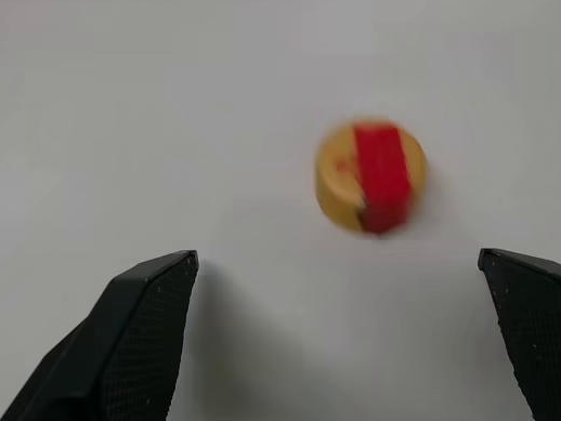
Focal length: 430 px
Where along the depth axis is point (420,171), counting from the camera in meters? 0.096 m
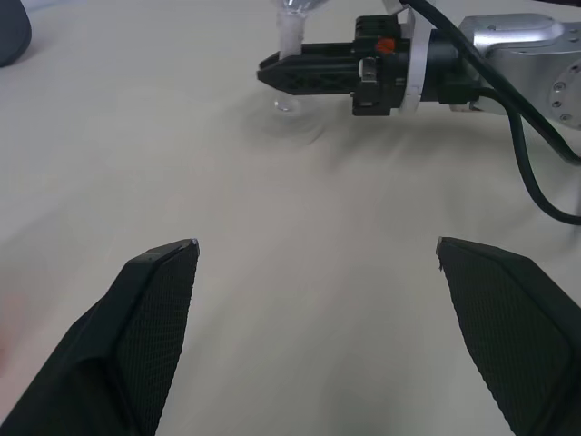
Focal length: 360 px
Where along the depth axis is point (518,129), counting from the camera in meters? 0.232 m
